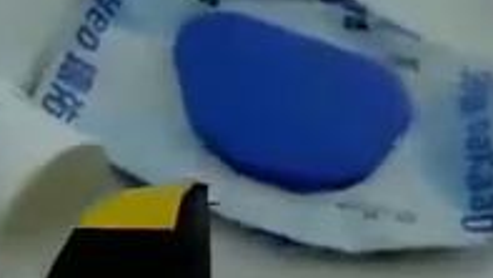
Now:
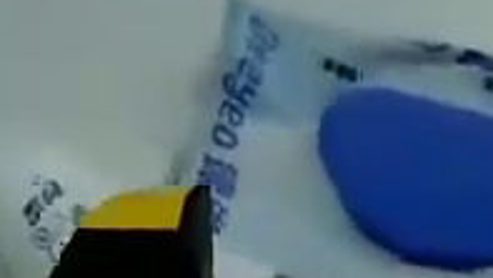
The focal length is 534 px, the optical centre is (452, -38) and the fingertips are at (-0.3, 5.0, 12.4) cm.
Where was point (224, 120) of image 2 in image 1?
[90, 24]
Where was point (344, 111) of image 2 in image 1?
[199, 31]
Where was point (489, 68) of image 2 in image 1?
[349, 8]
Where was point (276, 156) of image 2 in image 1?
[133, 63]
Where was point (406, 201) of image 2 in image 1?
[250, 119]
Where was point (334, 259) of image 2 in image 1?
[173, 162]
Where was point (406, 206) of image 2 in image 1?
[249, 124]
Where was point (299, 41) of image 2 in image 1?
out of view
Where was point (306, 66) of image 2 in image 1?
out of view
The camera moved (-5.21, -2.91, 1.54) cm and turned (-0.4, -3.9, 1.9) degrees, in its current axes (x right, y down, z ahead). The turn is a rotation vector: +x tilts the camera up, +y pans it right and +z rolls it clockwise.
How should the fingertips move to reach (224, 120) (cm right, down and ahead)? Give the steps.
In image 1: (90, 24)
Lens distortion: large, but it mostly cancels out here
Corrected for the turn = (90, 24) rotated by (0.4, 3.9, -1.9) degrees = (143, 29)
Disparity in y = 29 - 120 = -91 px
Pixels from centre = 29 - (-38) = 67 px
Depth = (focal length * move down - pixels from centre * move ahead) / disparity = (534 * (-2.91) - 67 * 1.54) / (-91) = (-1553.94 - 103.18) / (-91) = -1657.12 / (-91) = 18.2 cm
Right of the camera: about -8.6 cm
Down from the camera: about 5.9 cm
Offset = (right, down, depth) - fingertips = (-8.6, 5.9, 18.2) - (-0.3, 5.0, 12.4) = (-8.3, 0.9, 5.8) cm
Between the fingers? no
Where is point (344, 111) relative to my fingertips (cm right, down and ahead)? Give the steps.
In image 1: (199, 31)
Lens distortion: too large to triangulate
Depth by eye: about 21.1 cm
Right of the camera: about -4.5 cm
Down from the camera: about 6.1 cm
Offset = (right, down, depth) - fingertips = (-4.5, 6.1, 21.1) - (-0.3, 5.0, 12.4) = (-4.2, 1.1, 8.7) cm
Between the fingers? no
